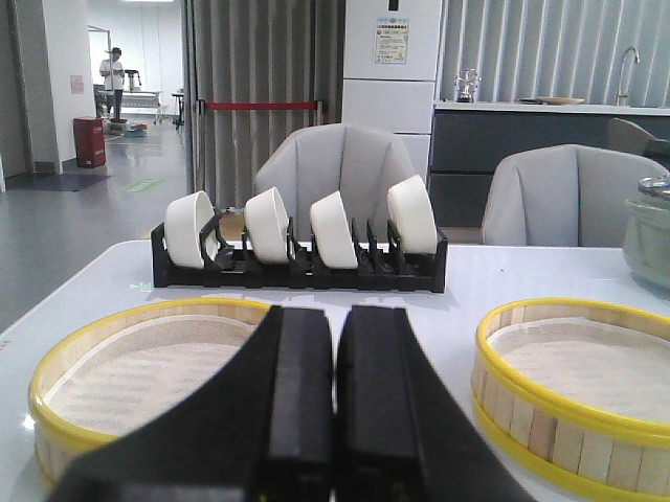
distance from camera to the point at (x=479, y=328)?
47.6 centimetres.
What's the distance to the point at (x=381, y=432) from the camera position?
7.5 centimetres.
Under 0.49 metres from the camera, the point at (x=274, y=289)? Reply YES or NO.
NO.
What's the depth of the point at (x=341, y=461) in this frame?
7.3 centimetres.
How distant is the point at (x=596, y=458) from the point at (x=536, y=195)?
80.5 centimetres.
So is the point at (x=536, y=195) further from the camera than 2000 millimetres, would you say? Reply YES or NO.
NO.
